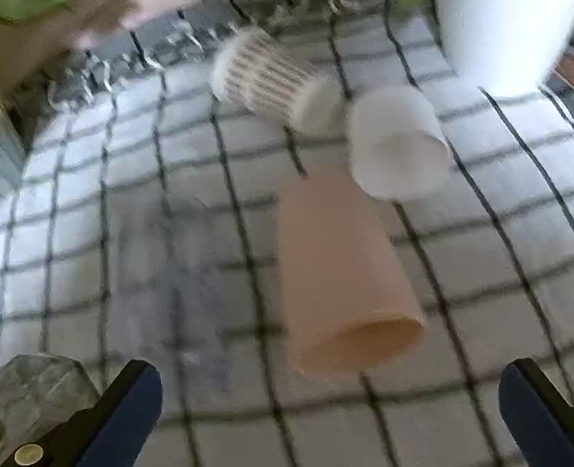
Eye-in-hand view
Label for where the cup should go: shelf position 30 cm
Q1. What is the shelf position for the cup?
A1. The cup's shelf position is 30 cm.

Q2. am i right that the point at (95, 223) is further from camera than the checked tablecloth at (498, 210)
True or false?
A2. true

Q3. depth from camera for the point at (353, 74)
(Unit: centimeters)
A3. approximately 38.8cm

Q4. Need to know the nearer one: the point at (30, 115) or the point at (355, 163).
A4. the point at (355, 163)

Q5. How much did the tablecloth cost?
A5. The photo doesn't show what the tablecloth cost, so I can't tell.

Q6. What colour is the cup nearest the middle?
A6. Peach pink

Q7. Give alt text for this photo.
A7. A blurry view of several cups lying on a table covered with a grid-patterned cloth.

